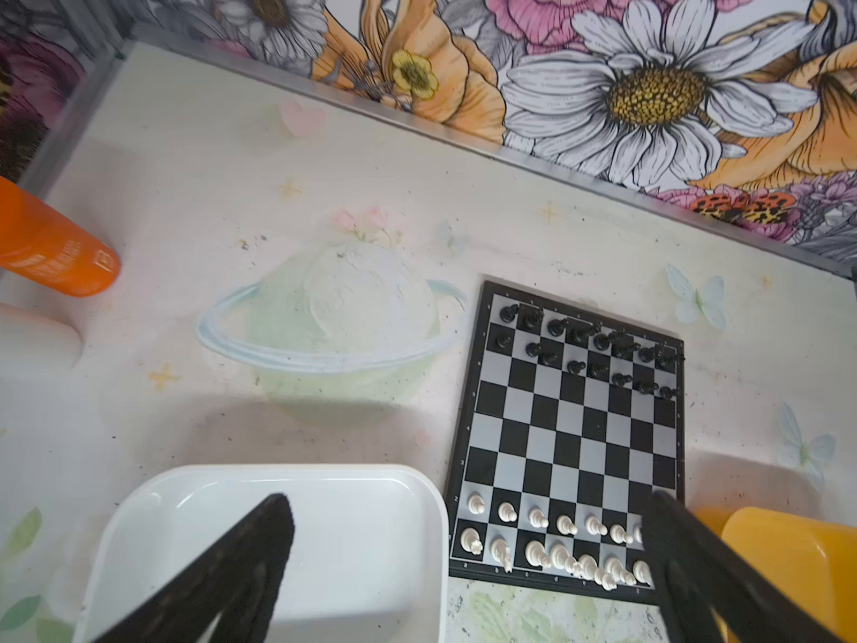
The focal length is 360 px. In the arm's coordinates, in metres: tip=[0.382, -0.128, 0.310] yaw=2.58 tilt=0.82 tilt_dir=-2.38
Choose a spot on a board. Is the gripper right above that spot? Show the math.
Board: pixel (570, 445)
Going straight down, the gripper lands at: (398, 464)
Offset right in the image: about 0.193 m
Offset up in the image: about 0.011 m
Image right, in the arm's axes = (cos(yaw), sin(yaw)) = (cos(2.58), sin(2.58)) = (-0.846, 0.533)
Image up, in the arm's axes = (-sin(yaw), cos(yaw)) = (-0.533, -0.846)
Move = offset right * image right + offset up * image up = 0.193 * (-0.846, 0.533) + 0.011 * (-0.533, -0.846) = (-0.169, 0.094) m
Target = tip + move = (0.382, -0.128) + (-0.169, 0.094) = (0.213, -0.034) m
Distance to move = sqrt((-0.169)^2 + 0.094^2) = 0.193 m
Lined up (within 0.02 m)? 0.193 >= 0.02, so no
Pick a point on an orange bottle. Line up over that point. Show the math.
Orange bottle: pixel (45, 237)
Going straight down, the gripper lands at: (398, 464)
Offset right in the image: about -0.271 m
Offset up in the image: about 0.155 m
Image right, in the arm's axes = (cos(yaw), sin(yaw)) = (cos(2.58), sin(2.58)) = (-0.846, 0.533)
Image up, in the arm's axes = (-sin(yaw), cos(yaw)) = (-0.533, -0.846)
Move = offset right * image right + offset up * image up = -0.271 * (-0.846, 0.533) + 0.155 * (-0.533, -0.846) = (0.147, -0.276) m
Target = tip + move = (0.382, -0.128) + (0.147, -0.276) = (0.529, -0.404) m
Distance to move = sqrt(0.147^2 + (-0.276)^2) = 0.313 m
Lined up to begin with (within 0.02 m)? 0.313 >= 0.02, so no
